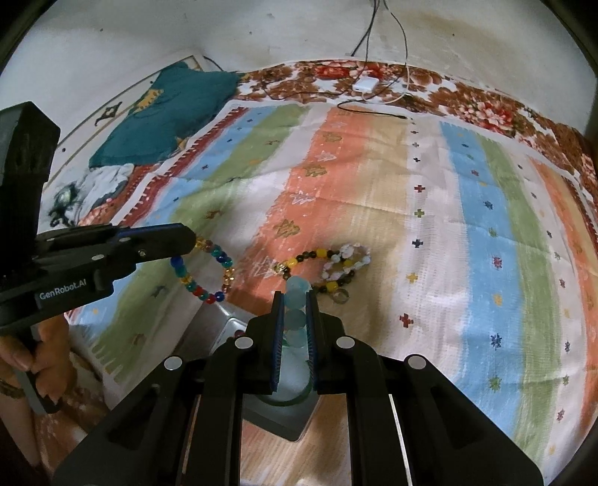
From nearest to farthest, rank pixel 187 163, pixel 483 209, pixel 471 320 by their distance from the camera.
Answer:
pixel 471 320 < pixel 483 209 < pixel 187 163

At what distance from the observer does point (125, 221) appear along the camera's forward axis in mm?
419

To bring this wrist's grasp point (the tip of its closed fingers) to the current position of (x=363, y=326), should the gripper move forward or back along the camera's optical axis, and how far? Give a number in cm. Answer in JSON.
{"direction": "forward", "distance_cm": 11.2}

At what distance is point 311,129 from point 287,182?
0.210m

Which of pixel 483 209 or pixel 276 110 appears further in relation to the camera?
pixel 276 110

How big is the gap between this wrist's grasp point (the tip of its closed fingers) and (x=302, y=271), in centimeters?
16.7

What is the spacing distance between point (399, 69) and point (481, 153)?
51.3cm

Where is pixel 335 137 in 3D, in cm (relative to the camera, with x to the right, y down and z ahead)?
(8.4, -24.4, 47.5)

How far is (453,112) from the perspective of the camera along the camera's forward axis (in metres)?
0.515

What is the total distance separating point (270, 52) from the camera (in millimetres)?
784

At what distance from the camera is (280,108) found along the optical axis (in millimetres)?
626

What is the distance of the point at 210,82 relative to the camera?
70.5cm

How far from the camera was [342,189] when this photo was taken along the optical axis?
1.225 feet

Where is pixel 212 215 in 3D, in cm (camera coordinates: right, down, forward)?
(-14.9, -5.2, 38.2)

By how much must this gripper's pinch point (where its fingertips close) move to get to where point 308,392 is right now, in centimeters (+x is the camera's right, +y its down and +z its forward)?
(1.0, 11.6, 7.4)

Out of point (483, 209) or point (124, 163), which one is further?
point (124, 163)

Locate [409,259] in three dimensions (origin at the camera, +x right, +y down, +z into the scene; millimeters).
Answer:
(149, 19, 282)

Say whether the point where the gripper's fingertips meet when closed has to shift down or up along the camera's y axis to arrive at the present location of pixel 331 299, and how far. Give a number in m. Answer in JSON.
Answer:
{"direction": "down", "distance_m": 0.028}

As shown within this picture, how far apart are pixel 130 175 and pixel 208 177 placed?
0.332 m

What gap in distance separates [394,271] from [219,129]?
629mm

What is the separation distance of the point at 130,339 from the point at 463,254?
1.637ft

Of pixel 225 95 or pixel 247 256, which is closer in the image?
pixel 247 256

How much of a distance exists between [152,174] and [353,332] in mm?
586

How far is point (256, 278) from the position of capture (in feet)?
0.973

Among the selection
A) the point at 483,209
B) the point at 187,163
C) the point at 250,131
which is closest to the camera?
the point at 483,209

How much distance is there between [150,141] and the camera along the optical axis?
0.543 meters

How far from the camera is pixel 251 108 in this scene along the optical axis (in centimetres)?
66.7
